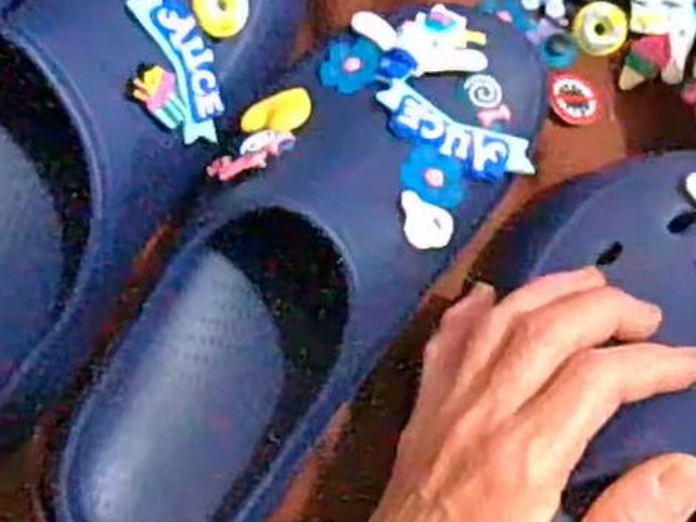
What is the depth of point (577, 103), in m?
0.42
